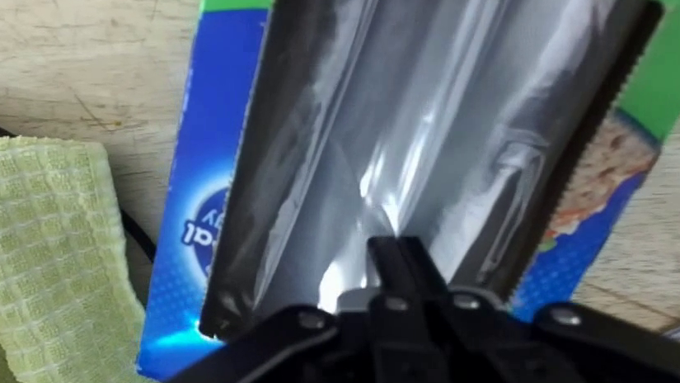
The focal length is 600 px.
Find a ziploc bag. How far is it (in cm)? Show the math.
Pixel: (427, 83)
Endpoints: (248, 116), (560, 194)
Size in the image = sqrt((560 - 248)^2 + (194 - 116)^2) = 322 px
Physical size: about 8.7 cm
Depth = focal length * physical size / size in the image = 600 * 8.7 / 322 = 16.2 cm
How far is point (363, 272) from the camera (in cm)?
18.7
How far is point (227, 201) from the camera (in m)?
0.180
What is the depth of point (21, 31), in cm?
24.4
